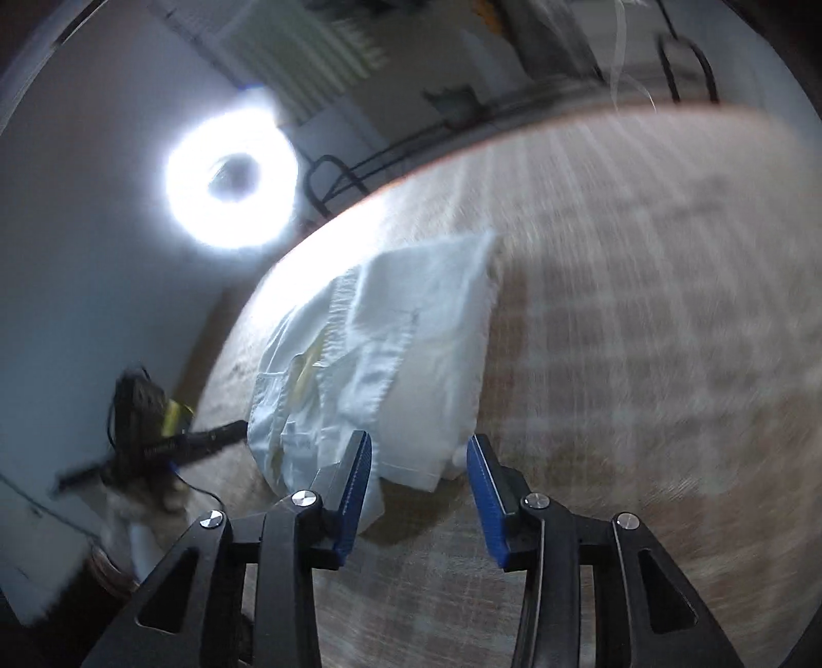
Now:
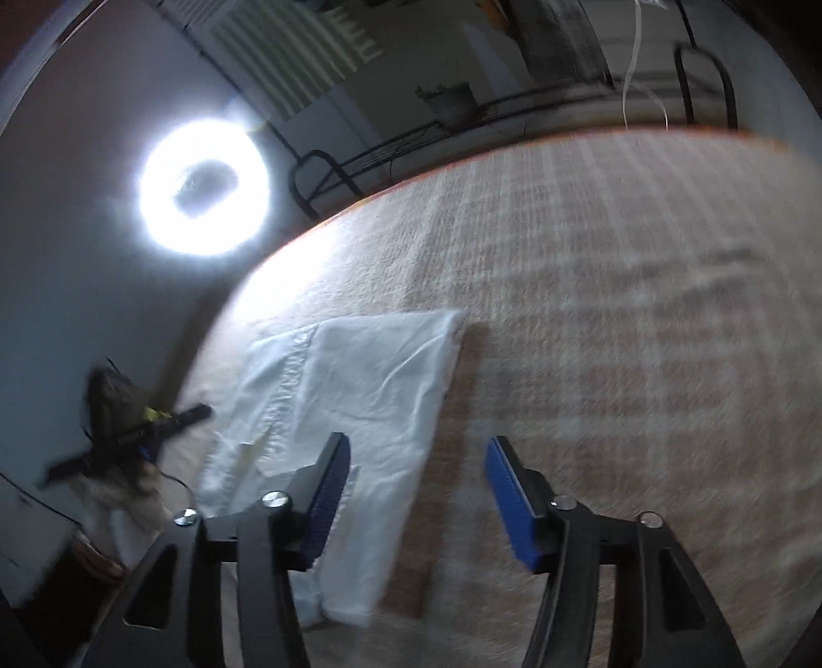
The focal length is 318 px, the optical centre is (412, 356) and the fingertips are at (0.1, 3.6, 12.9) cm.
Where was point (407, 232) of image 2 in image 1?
[440, 198]
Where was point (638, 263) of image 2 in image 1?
[637, 201]
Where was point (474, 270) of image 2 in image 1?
[507, 213]
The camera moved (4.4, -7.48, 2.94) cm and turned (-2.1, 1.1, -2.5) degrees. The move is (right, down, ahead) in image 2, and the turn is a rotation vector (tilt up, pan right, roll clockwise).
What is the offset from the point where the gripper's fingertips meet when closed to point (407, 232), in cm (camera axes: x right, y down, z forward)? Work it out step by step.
In image 1: (440, 198)
Lens distortion: too large to triangulate
Depth ≈ 33.0 cm
Right of the camera ≈ -0.5 cm
Down from the camera ≈ -13.7 cm
Offset = (right, down, depth) - fingertips = (-0.5, -13.7, 33.0) - (0.1, 3.6, 12.9) = (-0.6, -17.3, 20.1) cm
Would the fingertips close on that exact spot? no
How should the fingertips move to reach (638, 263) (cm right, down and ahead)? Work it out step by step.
In image 1: (637, 201)
Lens distortion: too large to triangulate
Depth ≈ 16.8 cm
Right of the camera ≈ 15.3 cm
Down from the camera ≈ -6.3 cm
Offset = (right, down, depth) - fingertips = (15.3, -6.3, 16.8) - (0.1, 3.6, 12.9) = (15.2, -9.9, 3.9) cm
Would the fingertips close on that exact spot? no
